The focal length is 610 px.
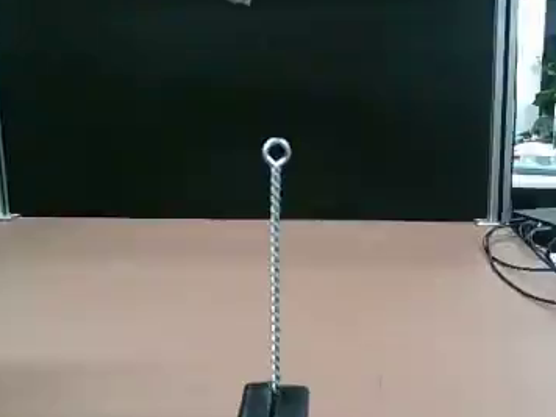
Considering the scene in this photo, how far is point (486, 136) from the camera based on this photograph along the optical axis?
4.172ft

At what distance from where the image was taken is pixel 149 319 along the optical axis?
797mm

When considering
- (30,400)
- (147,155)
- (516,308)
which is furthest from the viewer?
(147,155)

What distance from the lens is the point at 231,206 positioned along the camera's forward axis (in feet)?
4.489

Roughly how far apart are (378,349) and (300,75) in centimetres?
75.9

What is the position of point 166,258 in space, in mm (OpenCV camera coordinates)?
(-194, 87, 1073)

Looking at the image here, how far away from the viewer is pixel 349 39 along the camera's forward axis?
1270mm

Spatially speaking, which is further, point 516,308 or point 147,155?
point 147,155

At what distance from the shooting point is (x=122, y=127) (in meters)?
1.367

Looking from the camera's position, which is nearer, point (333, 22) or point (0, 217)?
point (333, 22)

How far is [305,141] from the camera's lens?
4.335 feet

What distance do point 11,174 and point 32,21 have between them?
34.8 cm

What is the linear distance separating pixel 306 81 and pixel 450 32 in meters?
0.319

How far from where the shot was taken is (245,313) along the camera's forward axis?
80.8 centimetres

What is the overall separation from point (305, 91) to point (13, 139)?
0.674 meters

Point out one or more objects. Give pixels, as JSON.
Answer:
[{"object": "test tube brush", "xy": [275, 278]}]

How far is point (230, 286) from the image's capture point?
3.018 ft

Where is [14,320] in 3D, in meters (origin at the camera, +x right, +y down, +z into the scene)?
(-0.337, 0.145, 0.796)
